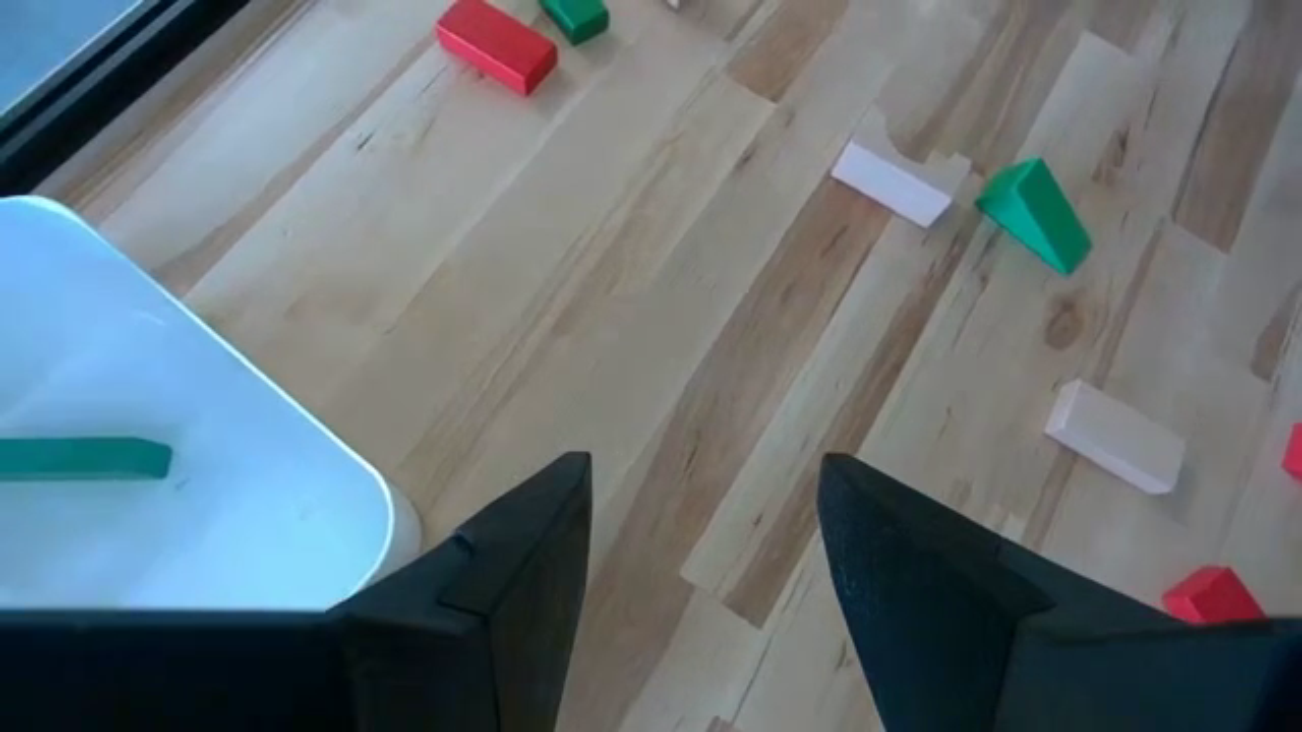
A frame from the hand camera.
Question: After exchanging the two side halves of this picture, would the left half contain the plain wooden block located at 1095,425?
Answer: yes

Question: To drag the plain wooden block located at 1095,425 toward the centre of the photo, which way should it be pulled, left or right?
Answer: left

